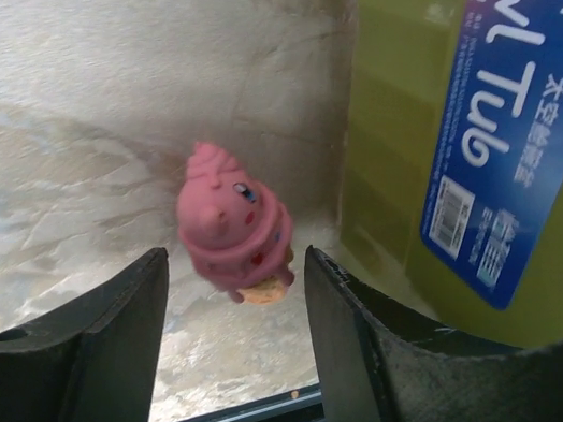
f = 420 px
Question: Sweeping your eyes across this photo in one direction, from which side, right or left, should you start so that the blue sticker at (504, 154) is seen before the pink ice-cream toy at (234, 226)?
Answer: right

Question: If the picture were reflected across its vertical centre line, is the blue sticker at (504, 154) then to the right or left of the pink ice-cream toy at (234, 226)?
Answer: left

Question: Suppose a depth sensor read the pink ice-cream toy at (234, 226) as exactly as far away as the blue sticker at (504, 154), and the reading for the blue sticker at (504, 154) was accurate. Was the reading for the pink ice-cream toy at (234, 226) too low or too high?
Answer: too low

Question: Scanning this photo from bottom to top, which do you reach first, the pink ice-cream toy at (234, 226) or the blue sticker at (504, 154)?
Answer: the pink ice-cream toy

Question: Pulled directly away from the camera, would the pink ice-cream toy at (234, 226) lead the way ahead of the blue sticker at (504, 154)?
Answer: yes

